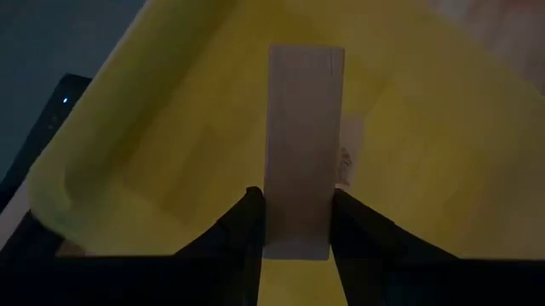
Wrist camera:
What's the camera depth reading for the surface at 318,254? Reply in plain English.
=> Roughly 9.8 centimetres.
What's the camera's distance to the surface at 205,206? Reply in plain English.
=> Depth: 18.8 centimetres.
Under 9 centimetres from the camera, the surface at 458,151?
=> no
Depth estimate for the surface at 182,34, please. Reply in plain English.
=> Around 16.0 centimetres.
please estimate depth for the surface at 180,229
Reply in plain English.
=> Roughly 18.7 centimetres.
